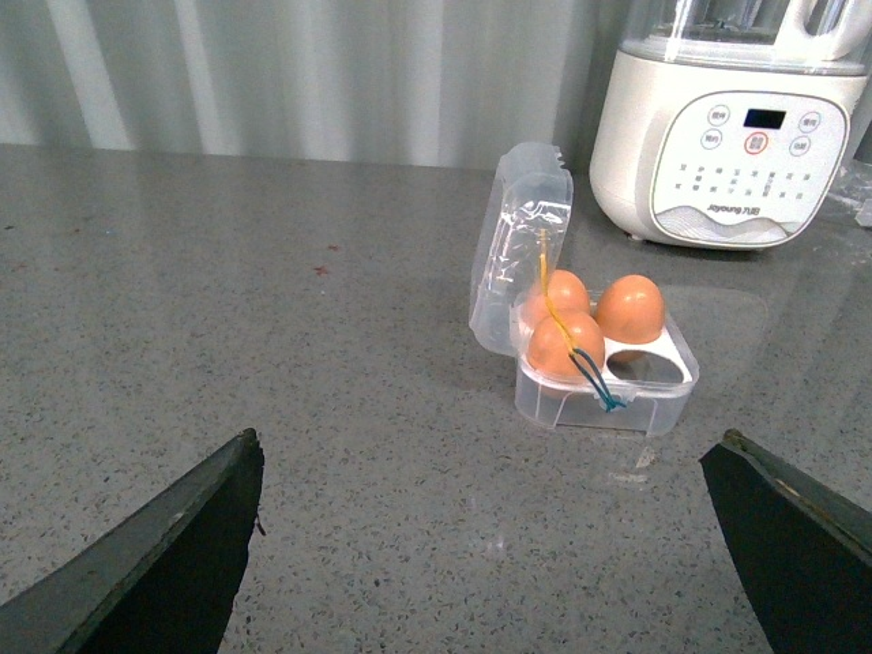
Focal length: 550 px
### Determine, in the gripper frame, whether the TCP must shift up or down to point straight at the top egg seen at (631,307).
down

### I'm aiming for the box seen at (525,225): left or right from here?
right

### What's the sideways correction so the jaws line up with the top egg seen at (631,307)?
10.9 centimetres right

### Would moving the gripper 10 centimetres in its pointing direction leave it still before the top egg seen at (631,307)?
yep

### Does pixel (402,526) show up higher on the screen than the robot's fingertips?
nope

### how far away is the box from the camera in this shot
25.6 centimetres

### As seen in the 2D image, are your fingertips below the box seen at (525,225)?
yep

